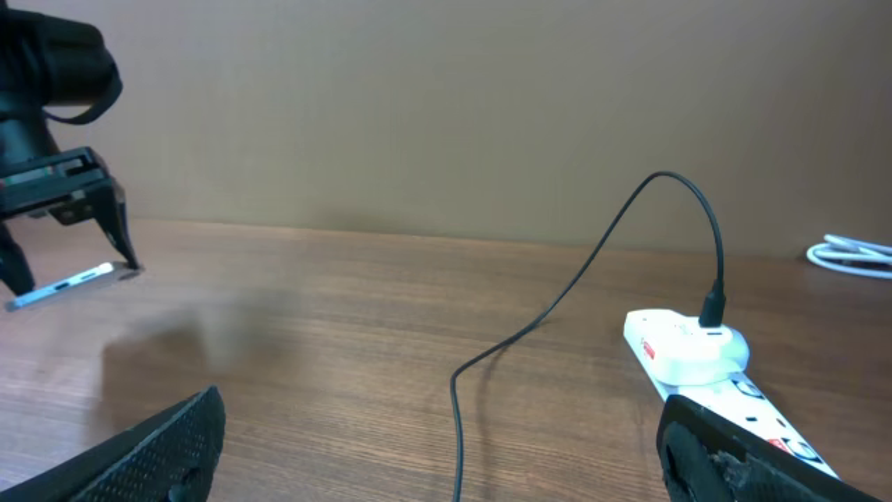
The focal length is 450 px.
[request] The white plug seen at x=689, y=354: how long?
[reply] 9.9 centimetres
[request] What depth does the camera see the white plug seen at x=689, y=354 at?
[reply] 31.6 centimetres
